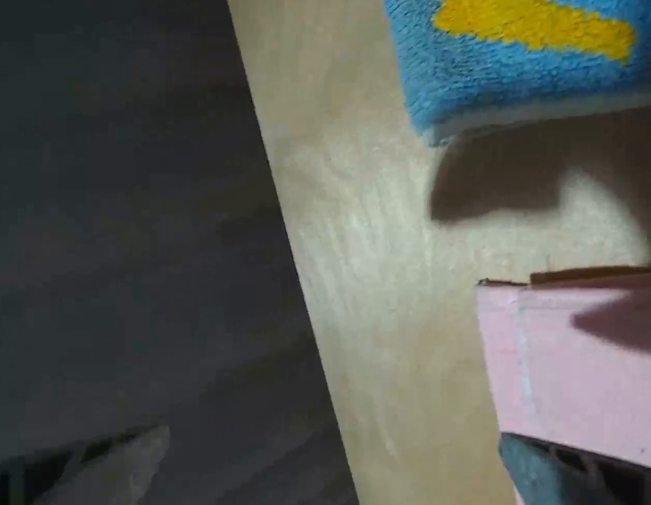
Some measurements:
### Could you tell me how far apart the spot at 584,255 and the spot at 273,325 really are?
The distance separating the spot at 584,255 and the spot at 273,325 is roughly 80.4cm.

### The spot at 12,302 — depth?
From where the picture was taken, the spot at 12,302 is about 65.5cm away.

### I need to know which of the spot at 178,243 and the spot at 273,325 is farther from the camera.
Given the spot at 178,243 and the spot at 273,325, the farther one from the lens is the spot at 273,325.

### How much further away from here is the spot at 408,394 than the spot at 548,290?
With the spot at 548,290 set to zero depth, the spot at 408,394 sits at 8.3cm.

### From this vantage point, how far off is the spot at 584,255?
The spot at 584,255 sits 15.7cm from the camera.

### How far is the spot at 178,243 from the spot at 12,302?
The distance separating the spot at 178,243 and the spot at 12,302 is roughly 25.7cm.

